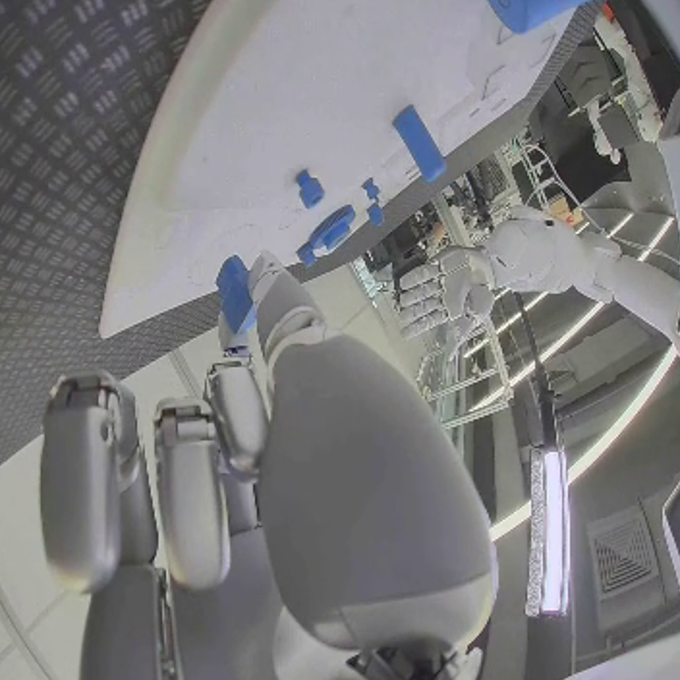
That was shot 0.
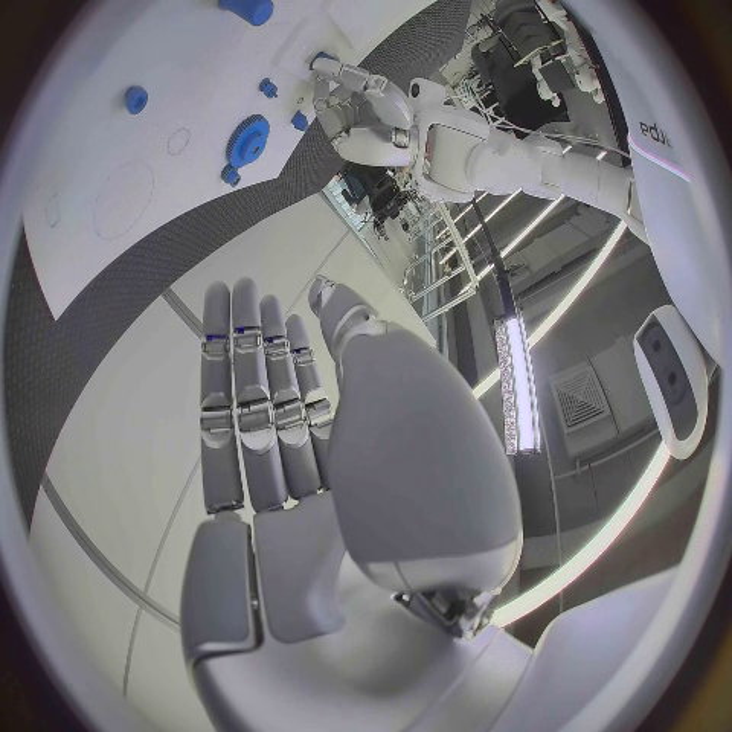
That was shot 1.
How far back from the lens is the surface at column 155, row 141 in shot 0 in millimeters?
68 mm
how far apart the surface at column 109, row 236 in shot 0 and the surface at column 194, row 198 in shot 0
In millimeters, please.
46 mm
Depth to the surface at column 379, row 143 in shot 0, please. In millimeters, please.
167 mm
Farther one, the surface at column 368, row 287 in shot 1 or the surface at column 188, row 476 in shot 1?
the surface at column 368, row 287 in shot 1
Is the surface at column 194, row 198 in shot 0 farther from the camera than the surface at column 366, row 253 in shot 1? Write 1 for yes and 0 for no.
0
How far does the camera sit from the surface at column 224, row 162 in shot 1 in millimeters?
177 mm
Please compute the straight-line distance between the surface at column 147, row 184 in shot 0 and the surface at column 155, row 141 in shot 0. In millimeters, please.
15 mm
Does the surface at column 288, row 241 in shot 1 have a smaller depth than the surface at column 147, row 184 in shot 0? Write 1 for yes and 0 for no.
0
